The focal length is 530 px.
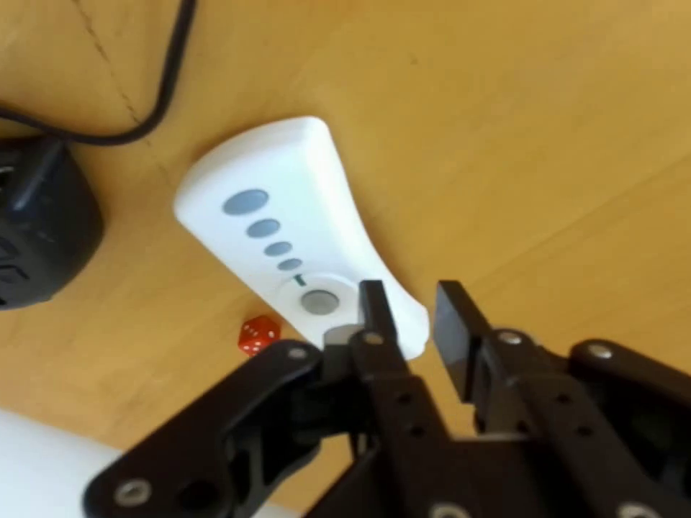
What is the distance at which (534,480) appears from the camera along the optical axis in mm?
87

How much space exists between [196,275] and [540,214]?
15.4 centimetres

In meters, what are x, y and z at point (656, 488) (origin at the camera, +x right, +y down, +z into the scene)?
(0.043, 0.032, 0.076)

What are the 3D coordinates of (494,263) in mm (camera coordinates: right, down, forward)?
(66, 2, 239)

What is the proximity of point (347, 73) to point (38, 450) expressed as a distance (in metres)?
0.423

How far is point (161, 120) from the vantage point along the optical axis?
185mm

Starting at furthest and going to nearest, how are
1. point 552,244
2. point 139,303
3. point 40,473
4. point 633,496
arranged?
1. point 40,473
2. point 139,303
3. point 552,244
4. point 633,496

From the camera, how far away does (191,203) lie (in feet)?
0.587

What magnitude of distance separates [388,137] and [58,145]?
12.2 centimetres

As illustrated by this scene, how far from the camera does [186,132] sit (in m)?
0.190

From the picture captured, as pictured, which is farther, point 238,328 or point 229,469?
point 238,328

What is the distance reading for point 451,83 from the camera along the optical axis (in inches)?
6.97

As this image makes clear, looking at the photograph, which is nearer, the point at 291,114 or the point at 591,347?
the point at 591,347

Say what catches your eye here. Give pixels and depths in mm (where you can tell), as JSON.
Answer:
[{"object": "remote", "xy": [299, 172], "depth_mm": 172}, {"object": "red die", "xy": [260, 335]}]

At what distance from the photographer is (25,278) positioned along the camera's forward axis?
7.70 inches

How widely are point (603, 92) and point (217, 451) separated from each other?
0.165 m

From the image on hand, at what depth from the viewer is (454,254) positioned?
23.5 cm

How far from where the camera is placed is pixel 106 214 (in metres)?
0.220
